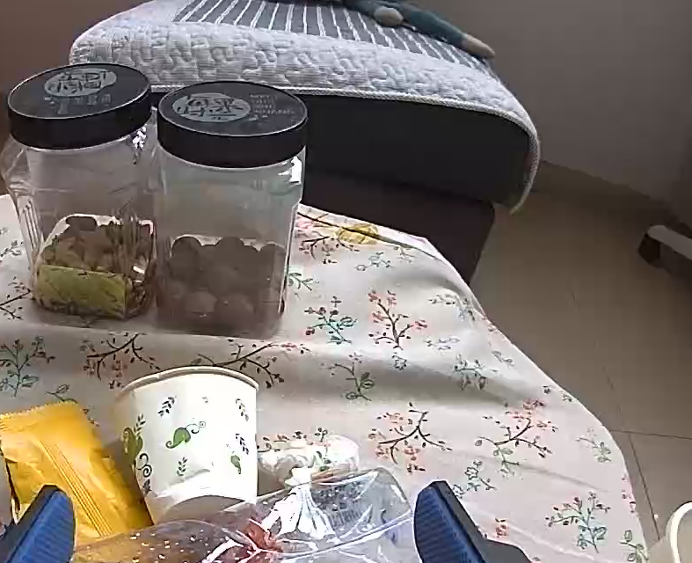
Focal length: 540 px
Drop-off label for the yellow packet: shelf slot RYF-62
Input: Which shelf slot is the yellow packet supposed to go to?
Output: The yellow packet goes to shelf slot RYF-62.
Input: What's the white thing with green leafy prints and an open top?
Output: It's a paper cup.
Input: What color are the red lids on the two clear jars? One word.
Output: Black
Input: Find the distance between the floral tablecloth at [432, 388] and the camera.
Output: 37.8 centimeters
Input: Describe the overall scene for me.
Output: A table covered with a patterned cloth holds two clear jars of food, a paper cup, a yellow packet and a clear plastic bag, with blue gripper tips at the bottom edge. Behind it is a bed or mattress with a quilted white side and a striped top, next to a tiled floor.
